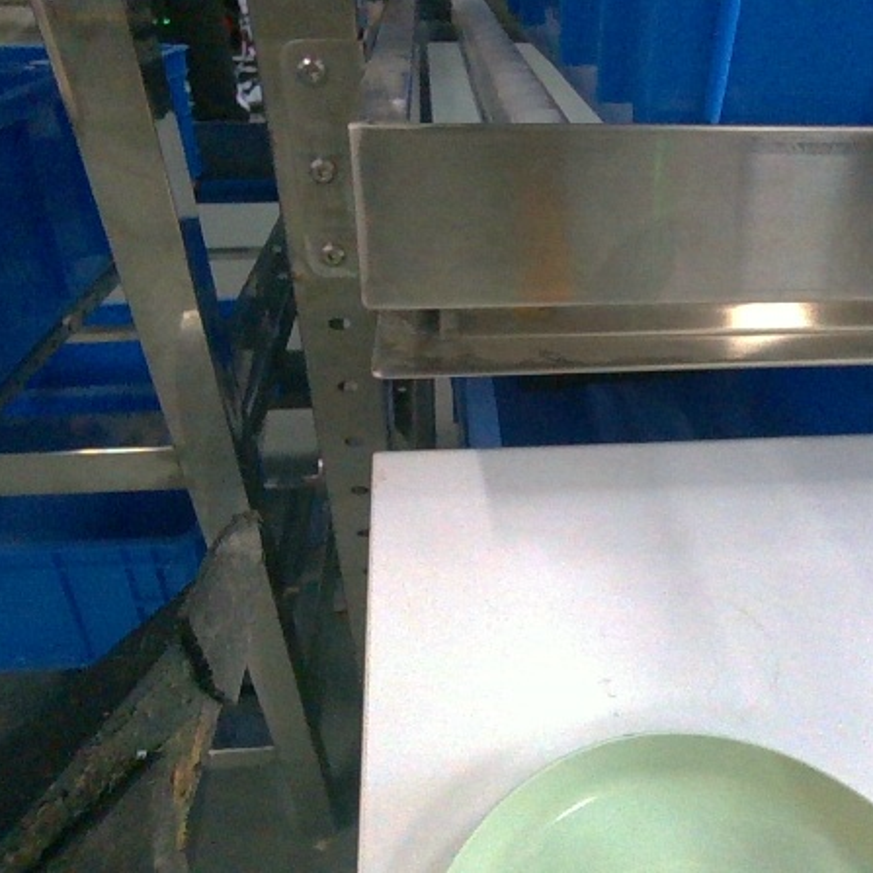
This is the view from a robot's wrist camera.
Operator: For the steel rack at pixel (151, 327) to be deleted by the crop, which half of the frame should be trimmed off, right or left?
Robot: left
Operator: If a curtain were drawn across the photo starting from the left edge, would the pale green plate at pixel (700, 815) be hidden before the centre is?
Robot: no
